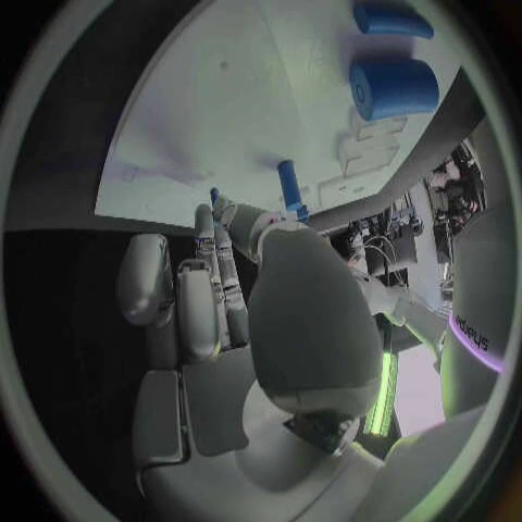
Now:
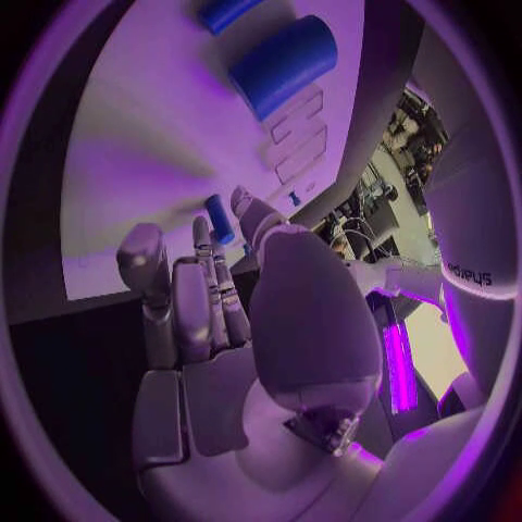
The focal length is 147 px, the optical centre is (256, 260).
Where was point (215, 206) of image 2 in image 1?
[288, 171]
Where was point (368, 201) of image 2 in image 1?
[394, 224]
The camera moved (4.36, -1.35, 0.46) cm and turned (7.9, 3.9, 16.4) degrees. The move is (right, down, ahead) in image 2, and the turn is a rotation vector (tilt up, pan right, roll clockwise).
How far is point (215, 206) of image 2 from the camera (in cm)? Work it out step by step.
In image 1: (288, 171)
Lens distortion: too large to triangulate
Depth by eye: about 13.5 cm
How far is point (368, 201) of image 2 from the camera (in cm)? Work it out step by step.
In image 1: (394, 224)
Lens distortion: too large to triangulate
Depth by eye: about 132.0 cm
